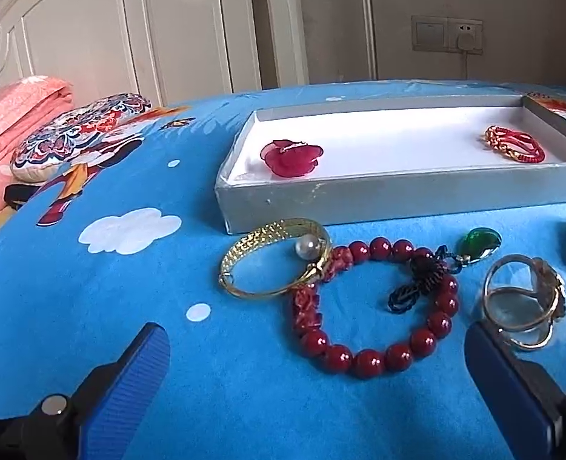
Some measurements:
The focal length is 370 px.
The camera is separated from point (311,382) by 5.5 inches.
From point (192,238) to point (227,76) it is 31.9 inches.
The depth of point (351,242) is 8.3 inches.
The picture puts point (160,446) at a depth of 4.7 inches.
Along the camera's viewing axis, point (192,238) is 9.5 inches out.
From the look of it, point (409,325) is 6.1 inches from the camera.
